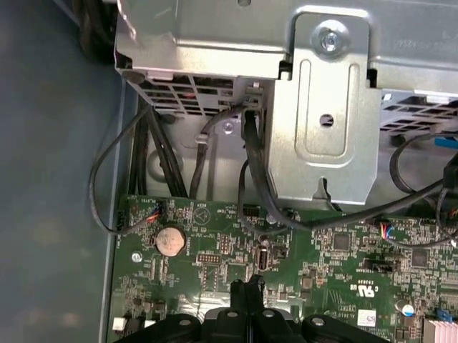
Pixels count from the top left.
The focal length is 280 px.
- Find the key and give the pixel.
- Not in view
- Find a coin battery and give the pixel.
- 170,239
